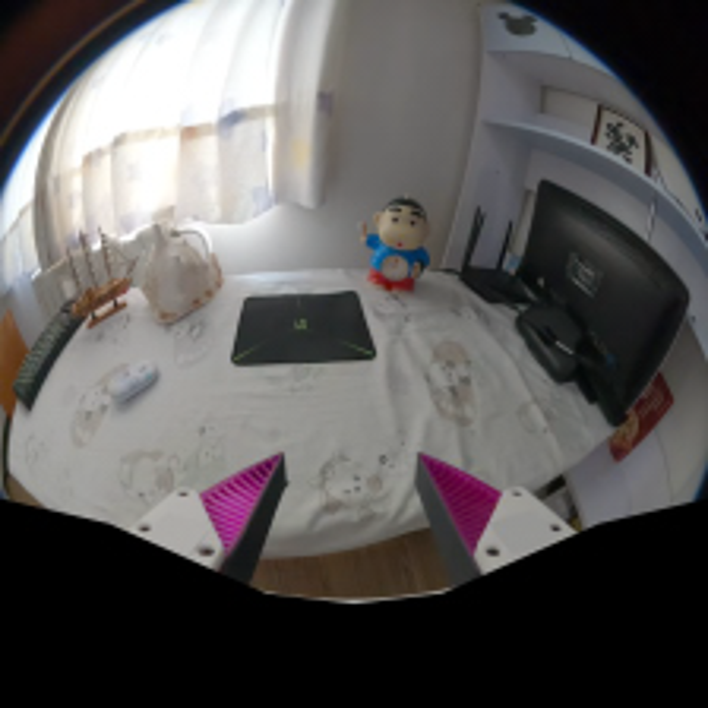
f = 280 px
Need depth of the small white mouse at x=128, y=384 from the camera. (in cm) 32.7
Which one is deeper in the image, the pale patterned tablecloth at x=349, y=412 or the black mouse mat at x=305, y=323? black mouse mat
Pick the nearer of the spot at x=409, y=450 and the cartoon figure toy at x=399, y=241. spot at x=409, y=450
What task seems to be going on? A gripper seems to be about to handle or tidy items on a desk.
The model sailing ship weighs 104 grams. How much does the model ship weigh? The model ship weighs 104 grams.
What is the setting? A room with a curtained window
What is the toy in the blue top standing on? It is standing on the cloth-covered table.
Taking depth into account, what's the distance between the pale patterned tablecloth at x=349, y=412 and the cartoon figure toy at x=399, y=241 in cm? 36.3
